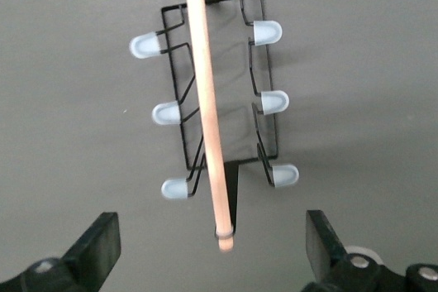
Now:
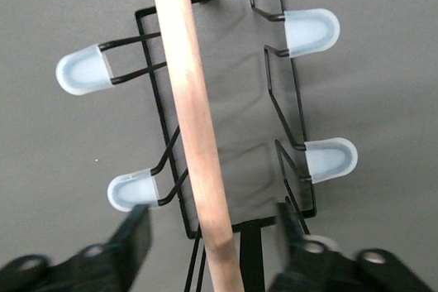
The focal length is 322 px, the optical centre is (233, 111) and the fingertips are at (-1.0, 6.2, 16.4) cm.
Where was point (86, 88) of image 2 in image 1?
[146, 54]
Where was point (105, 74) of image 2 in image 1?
[157, 47]
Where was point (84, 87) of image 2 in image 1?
[145, 54]
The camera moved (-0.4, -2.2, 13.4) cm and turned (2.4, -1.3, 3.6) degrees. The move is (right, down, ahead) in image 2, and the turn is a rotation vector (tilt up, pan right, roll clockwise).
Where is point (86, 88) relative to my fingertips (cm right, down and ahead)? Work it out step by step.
In image 1: (146, 54)
Lens distortion: small
With the camera's turn undone = (146, 54) rotated by (-2.4, 1.3, -3.6) degrees = (151, 73)
Shift in x = 151 - 86 = 65 px
Pixels from centre = 151 - 233 = -82 px
Depth = (focal length × move right - pixels from centre × move ahead) / shift = (322 × (-0.4) - (-82) × 13.4) / 65 = (-128.8 - (-1098.8)) / 65 = 970 / 65 = 14.9 cm
Right of the camera = (x - centre x) × depth / focal length = (86 - 233) × 14.9 / 322 = -6.8 cm
Down from the camera = (y - centre y) × depth / focal length = (88 - 111) × 14.9 / 322 = -1.1 cm
Offset = (right, down, depth) - fingertips = (-6.8, -1.1, 14.9) - (-1.0, 6.2, 16.4) = (-5.8, -7.3, -1.5) cm
Between the fingers? no
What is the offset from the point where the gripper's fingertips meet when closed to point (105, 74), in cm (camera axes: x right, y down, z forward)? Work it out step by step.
In image 1: (157, 47)
Lens distortion: small
With the camera's turn undone = (157, 47) rotated by (-2.4, 1.3, -3.6) degrees = (162, 66)
Shift in x = 162 - 105 = 57 px
Pixels from centre = 162 - 233 = -71 px
Depth = (focal length × move right - pixels from centre × move ahead) / shift = (322 × (-0.4) - (-71) × 13.4) / 57 = (-128.8 - (-951.4)) / 57 = 822.6 / 57 = 14.4 cm
Right of the camera = (x - centre x) × depth / focal length = (105 - 233) × 14.4 / 322 = -5.7 cm
Down from the camera = (y - centre y) × depth / focal length = (74 - 111) × 14.4 / 322 = -1.7 cm
Offset = (right, down, depth) - fingertips = (-5.7, -1.7, 14.4) - (-1.0, 6.2, 16.4) = (-4.7, -7.9, -2.0) cm
Between the fingers? no
